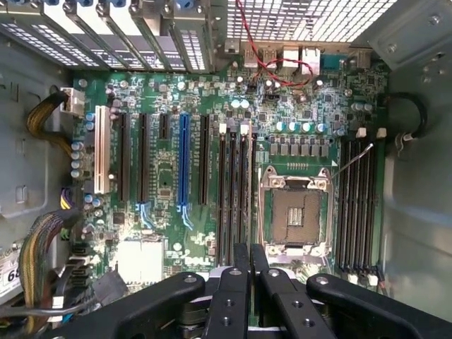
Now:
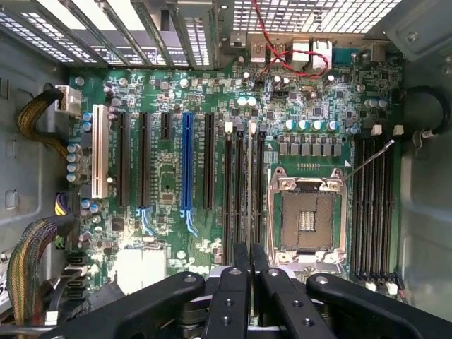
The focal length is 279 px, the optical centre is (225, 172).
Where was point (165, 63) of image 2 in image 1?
[163, 67]
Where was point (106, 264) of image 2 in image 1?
[108, 254]
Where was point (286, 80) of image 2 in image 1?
[277, 85]
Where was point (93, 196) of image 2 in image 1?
[96, 191]
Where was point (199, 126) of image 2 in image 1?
[195, 126]
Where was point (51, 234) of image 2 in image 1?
[58, 226]
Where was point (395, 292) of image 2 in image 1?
[375, 283]
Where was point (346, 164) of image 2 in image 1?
[333, 164]
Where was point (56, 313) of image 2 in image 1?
[62, 298]
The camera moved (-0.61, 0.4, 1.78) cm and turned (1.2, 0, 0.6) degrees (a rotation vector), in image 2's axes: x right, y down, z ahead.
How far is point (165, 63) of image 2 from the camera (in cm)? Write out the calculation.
Match in image 1: (163, 67)
Lens distortion: small
With the camera's turn undone = (163, 67) rotated by (-1.2, 0, -0.6) degrees = (162, 74)
Disparity in y = 74 − 63 = 11 px
Pixels from centre = 74 − 172 = -98 px
Depth = (focal length × move down − pixels from centre × move ahead) ÷ disparity = (279 × 0.4 − (-98) × 1.78) ÷ 11 = (111.6 − (-174.44)) ÷ 11 = 286.04 ÷ 11 = 26.0 cm
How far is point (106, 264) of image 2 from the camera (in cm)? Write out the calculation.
Match in image 1: (108, 254)
Lens distortion: small
With the camera's turn undone = (108, 254) rotated by (-1.2, 0, -0.6) degrees = (108, 262)
Disparity in x = 108 − 106 = 2 px, too small to triangulate
Depth by eye ≈ 26.6 cm
